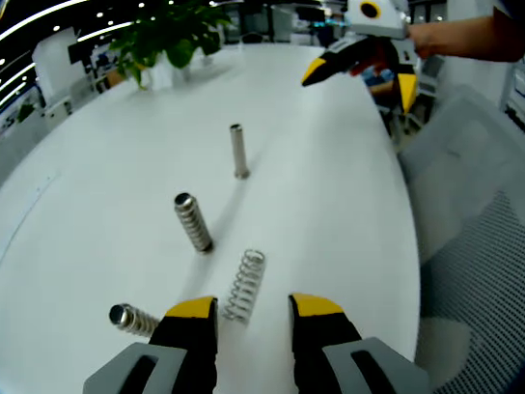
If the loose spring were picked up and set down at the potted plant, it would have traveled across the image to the left.
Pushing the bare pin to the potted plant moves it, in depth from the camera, farther
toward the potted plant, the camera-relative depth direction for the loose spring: farther
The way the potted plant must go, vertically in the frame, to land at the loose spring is down.
